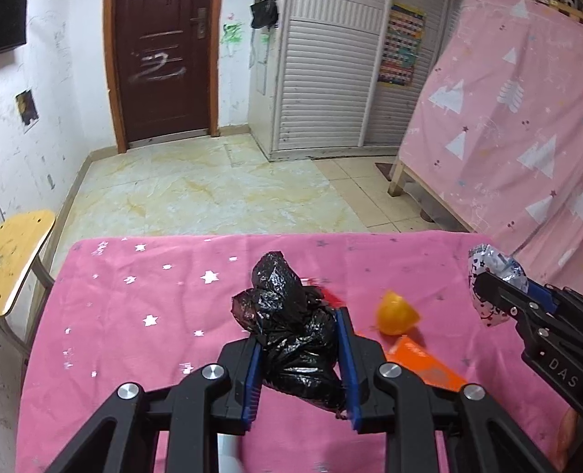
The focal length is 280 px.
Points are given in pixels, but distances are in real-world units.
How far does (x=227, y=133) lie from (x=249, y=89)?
0.439 m

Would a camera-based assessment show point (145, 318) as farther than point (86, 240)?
No

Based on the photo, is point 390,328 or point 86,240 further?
point 86,240

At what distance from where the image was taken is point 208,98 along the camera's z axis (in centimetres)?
206.7

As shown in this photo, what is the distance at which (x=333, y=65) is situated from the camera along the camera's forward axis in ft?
5.280

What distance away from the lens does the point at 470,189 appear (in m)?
1.218

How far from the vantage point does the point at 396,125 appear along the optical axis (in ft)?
7.130

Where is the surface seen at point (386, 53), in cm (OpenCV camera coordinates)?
(67.9, -136.3, 167.3)

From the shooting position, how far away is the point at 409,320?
0.219 metres

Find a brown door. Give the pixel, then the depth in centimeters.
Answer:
(162, 42), 161.2 centimeters

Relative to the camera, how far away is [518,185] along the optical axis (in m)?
0.978

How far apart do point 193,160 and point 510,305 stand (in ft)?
6.900

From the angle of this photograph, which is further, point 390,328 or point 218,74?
point 218,74

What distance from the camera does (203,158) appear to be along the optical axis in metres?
1.974

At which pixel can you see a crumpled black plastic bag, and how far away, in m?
(290, 326), 0.106 m

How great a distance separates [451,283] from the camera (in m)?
0.286

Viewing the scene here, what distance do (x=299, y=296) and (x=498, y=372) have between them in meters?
0.246

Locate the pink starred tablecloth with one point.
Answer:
(139,302)

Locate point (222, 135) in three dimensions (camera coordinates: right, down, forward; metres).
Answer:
(-0.597, -0.878, 2.291)

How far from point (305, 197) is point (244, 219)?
41.3 cm

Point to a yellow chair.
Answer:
[6,262]
